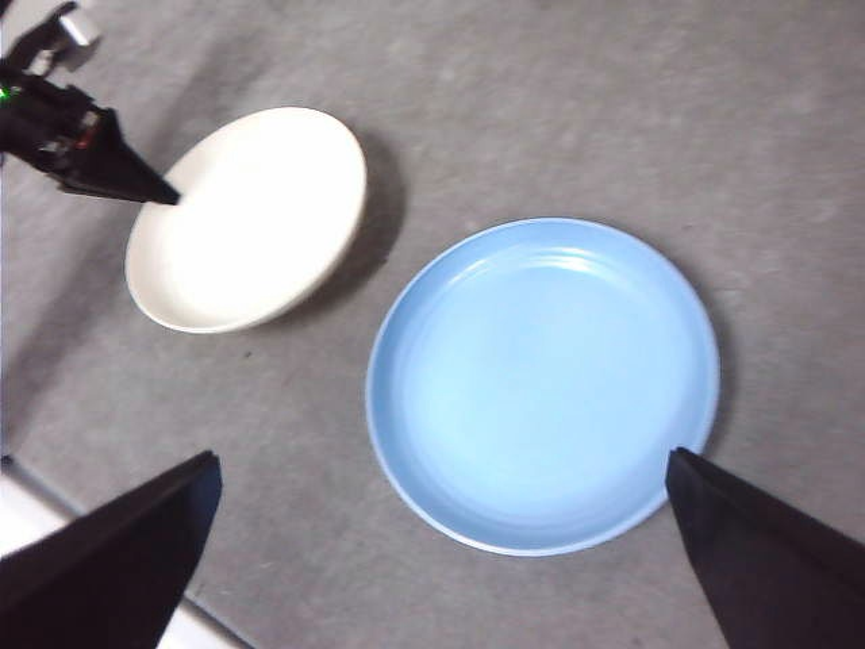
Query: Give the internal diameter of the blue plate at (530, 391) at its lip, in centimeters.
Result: 19.1 centimetres
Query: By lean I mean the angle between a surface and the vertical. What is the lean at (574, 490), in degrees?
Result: 76 degrees
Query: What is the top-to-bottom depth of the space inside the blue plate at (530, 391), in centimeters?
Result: 2.0 centimetres
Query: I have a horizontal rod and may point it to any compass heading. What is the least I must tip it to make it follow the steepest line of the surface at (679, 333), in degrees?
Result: 36 degrees
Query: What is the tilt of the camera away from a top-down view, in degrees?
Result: 30 degrees
